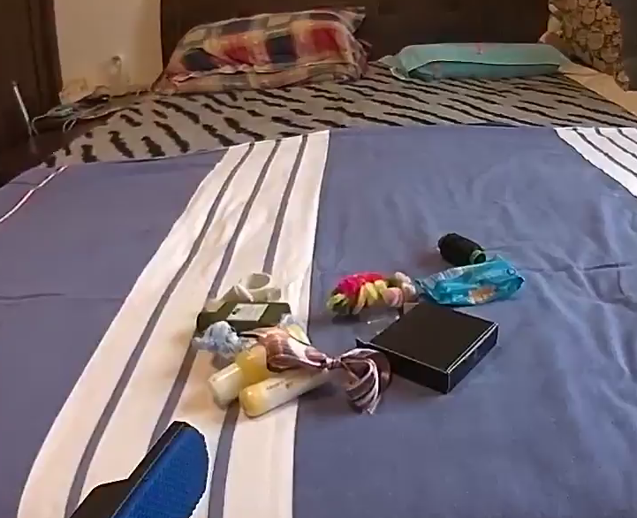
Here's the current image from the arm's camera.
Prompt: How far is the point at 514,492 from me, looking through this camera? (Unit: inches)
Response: It's roughly 11.3 in from the lens.

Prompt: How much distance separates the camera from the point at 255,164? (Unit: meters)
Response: Around 0.926 m.

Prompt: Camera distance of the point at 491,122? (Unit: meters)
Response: Maybe 1.116 m.

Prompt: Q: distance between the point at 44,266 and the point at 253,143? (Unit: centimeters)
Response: That's roughly 52.3 cm.

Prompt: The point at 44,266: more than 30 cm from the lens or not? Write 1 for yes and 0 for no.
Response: 1

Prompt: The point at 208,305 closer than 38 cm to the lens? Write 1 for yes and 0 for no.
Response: 0

